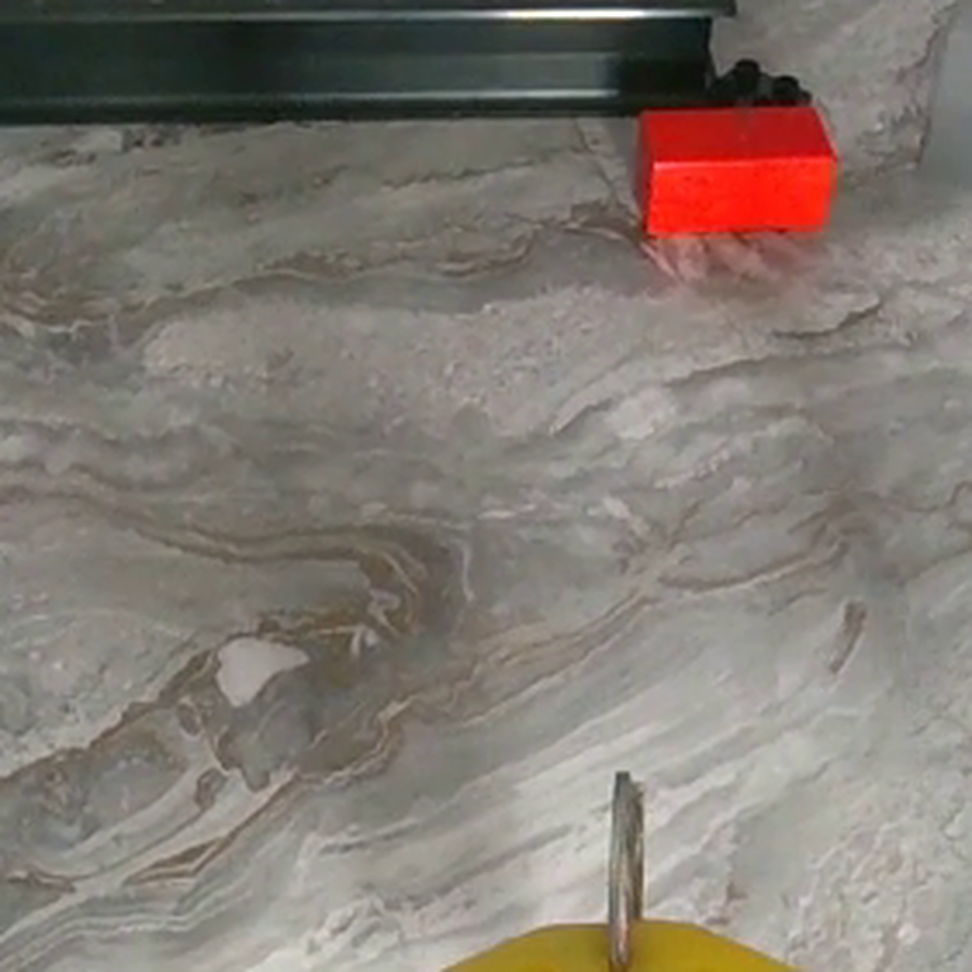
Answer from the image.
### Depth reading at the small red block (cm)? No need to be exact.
43 cm

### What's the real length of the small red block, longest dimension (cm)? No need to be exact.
6 cm

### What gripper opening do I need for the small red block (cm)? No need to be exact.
4 cm

